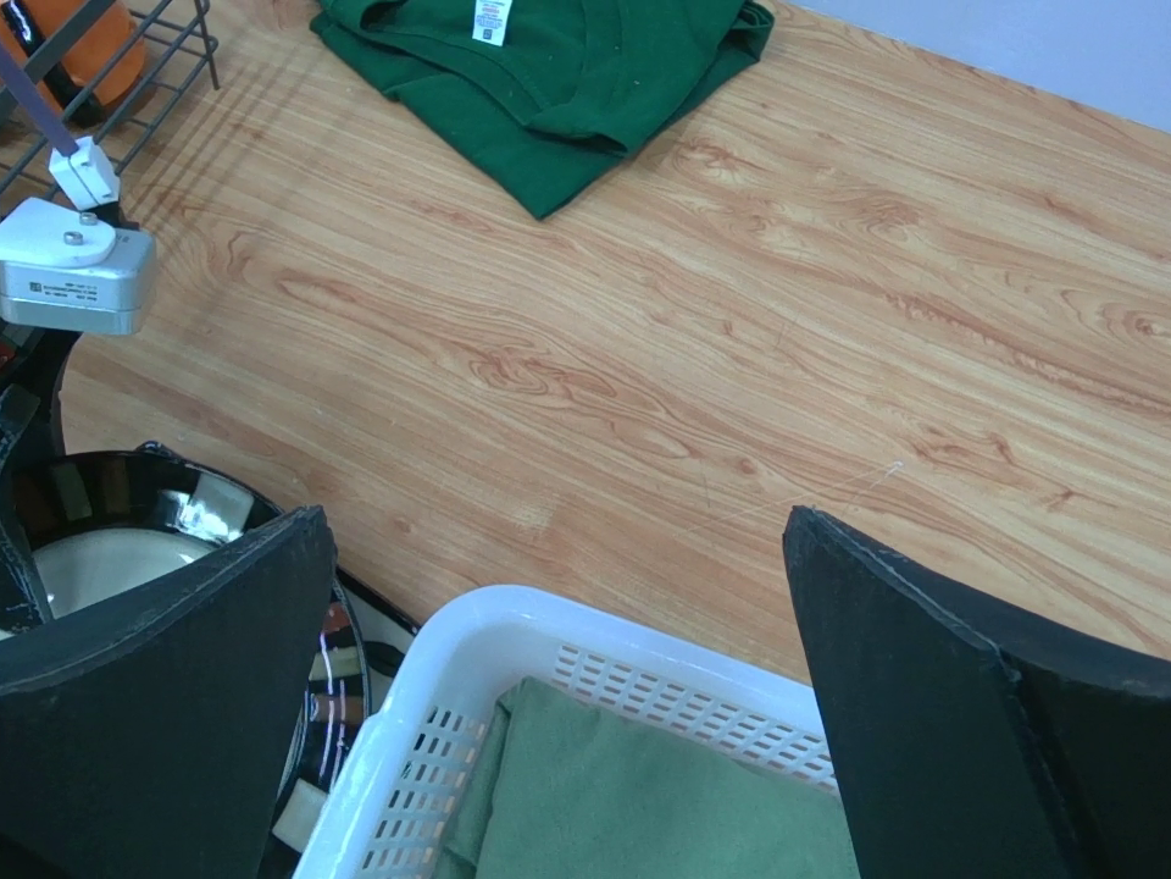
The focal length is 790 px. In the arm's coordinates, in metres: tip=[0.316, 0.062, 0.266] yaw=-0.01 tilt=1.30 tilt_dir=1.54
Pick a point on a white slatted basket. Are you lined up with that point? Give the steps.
White slatted basket: at (525, 624)
Where the gripper would land if it went straight down: (548, 658)
Offset right in the picture ≈ -0.009 m
Offset up in the picture ≈ 0.009 m
Picture right, in the arm's axes = (cos(yaw), sin(yaw)) = (cos(-0.01), sin(-0.01)) = (1.000, -0.010)
Picture up, in the arm's axes = (-sin(yaw), cos(yaw)) = (0.010, 1.000)
Move = offset right · picture right + offset up · picture up = -0.009 · (1.000, -0.010) + 0.009 · (0.010, 1.000) = (-0.009, 0.009) m
Target = tip + move = (0.316, 0.062) + (-0.009, 0.009) = (0.307, 0.071) m
Length of the move = √((-0.009)² + 0.009²) = 0.013 m
Lined up (within 0.02 m)? 0.013 < 0.02, so yes
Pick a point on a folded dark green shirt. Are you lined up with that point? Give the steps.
Folded dark green shirt: at (543, 73)
Where the gripper would land if it went straight down: (548, 658)
Offset right in the picture ≈ -0.004 m
Offset up in the picture ≈ 0.364 m
Picture right, in the arm's axes = (cos(yaw), sin(yaw)) = (cos(-0.01), sin(-0.01)) = (1.000, -0.010)
Picture up, in the arm's axes = (-sin(yaw), cos(yaw)) = (0.010, 1.000)
Move = offset right · picture right + offset up · picture up = -0.004 · (1.000, -0.010) + 0.364 · (0.010, 1.000) = (0.000, 0.364) m
Target = tip + move = (0.316, 0.062) + (0.000, 0.364) = (0.316, 0.426) m
Length of the move = √(0.000² + 0.364²) = 0.364 m
Lined up (within 0.02 m)? 0.364 ≥ 0.02, so no
